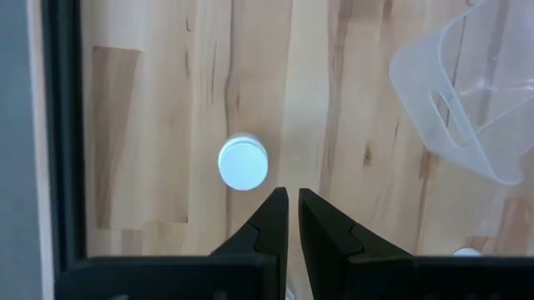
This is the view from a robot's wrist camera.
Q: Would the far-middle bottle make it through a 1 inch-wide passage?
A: No
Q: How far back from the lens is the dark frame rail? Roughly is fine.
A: Roughly 9 inches.
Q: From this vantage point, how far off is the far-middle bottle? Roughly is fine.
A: Estimated at 8 inches.
